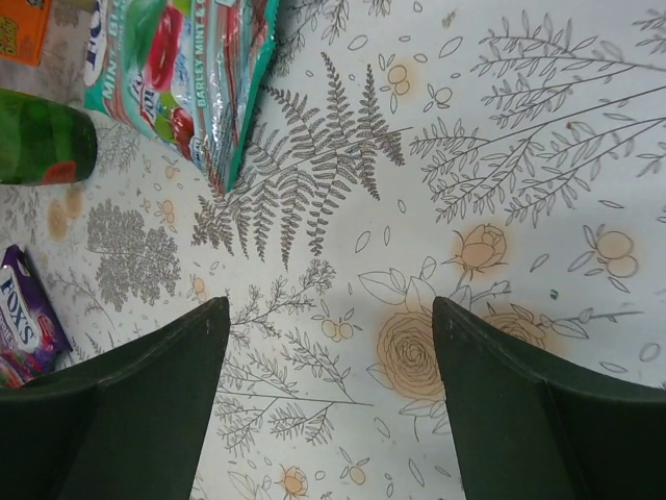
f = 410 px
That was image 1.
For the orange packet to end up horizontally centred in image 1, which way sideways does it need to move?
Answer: right
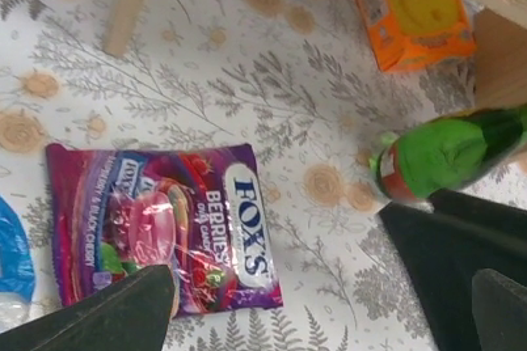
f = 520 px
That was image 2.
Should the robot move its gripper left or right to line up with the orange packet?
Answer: right
